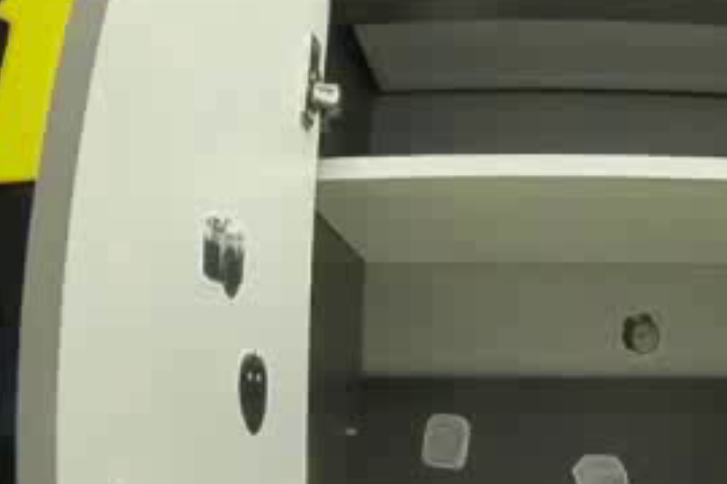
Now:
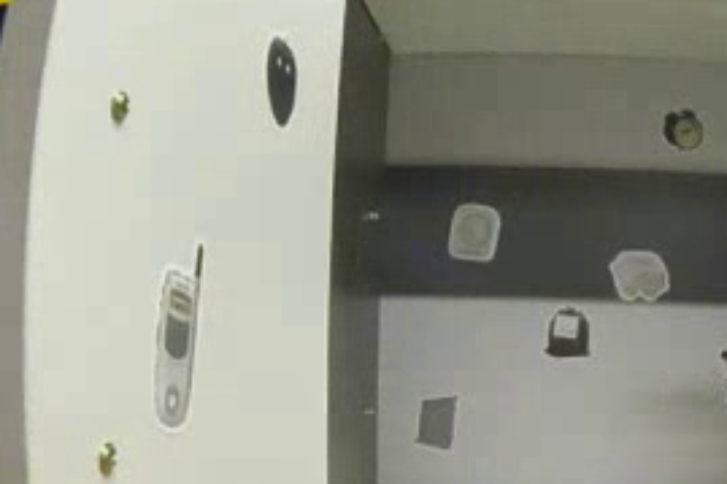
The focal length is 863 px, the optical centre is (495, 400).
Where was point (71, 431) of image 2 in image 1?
out of view
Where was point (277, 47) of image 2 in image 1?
[247, 362]
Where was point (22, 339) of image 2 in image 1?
out of view
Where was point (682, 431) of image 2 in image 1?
out of view
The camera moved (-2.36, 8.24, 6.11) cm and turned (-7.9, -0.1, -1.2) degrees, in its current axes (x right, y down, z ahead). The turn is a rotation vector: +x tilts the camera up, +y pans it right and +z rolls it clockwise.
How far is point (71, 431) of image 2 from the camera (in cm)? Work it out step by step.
Same point in image 1: out of view, so can't triangulate
Estimated depth ≈ 18.5 cm
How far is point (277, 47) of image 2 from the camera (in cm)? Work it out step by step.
Same point in image 1: (247, 362)
Lens distortion: too large to triangulate
Estimated depth ≈ 31.2 cm
